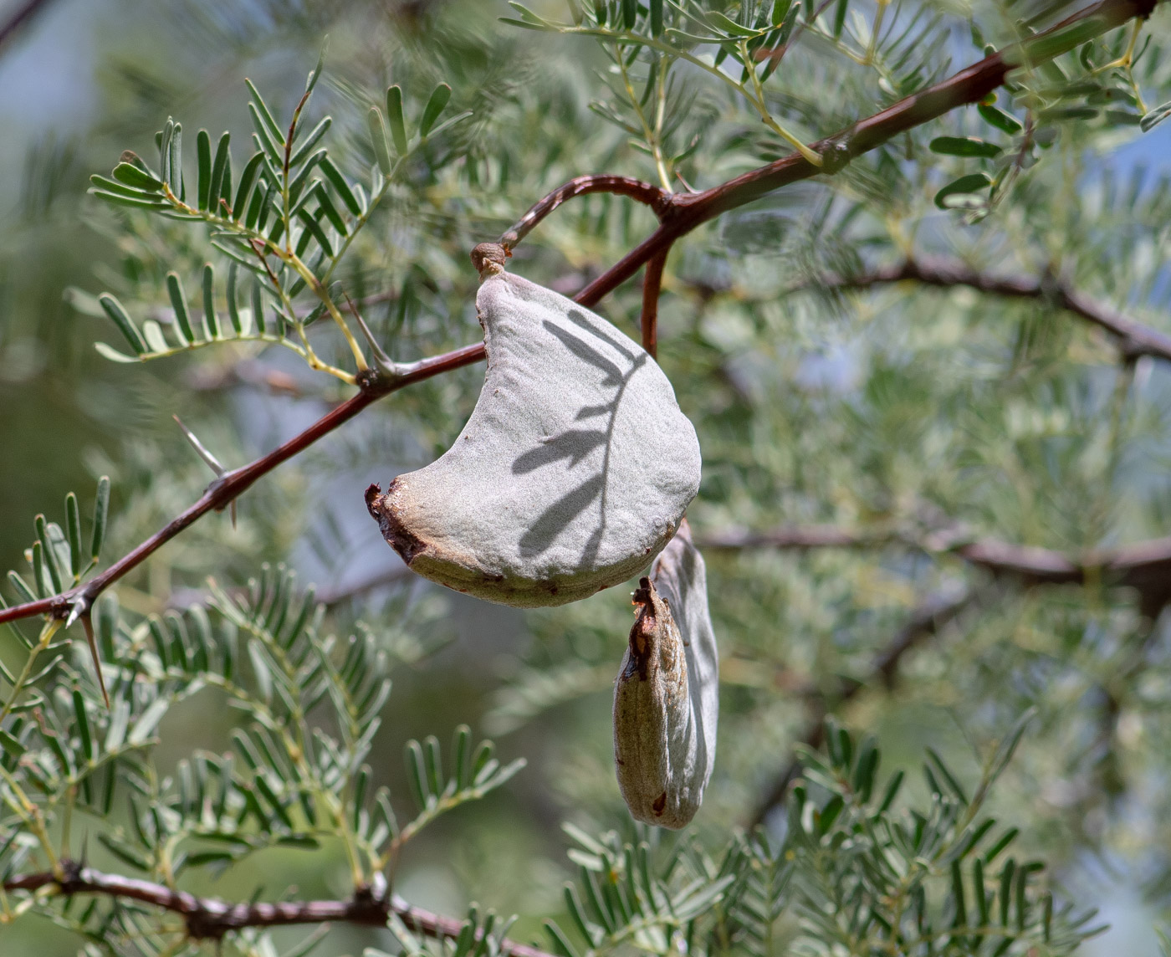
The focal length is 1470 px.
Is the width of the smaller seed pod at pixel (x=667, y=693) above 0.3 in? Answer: Yes.
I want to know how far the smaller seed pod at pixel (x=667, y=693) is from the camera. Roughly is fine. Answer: 10 in.
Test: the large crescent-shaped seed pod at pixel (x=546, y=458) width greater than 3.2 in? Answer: No.
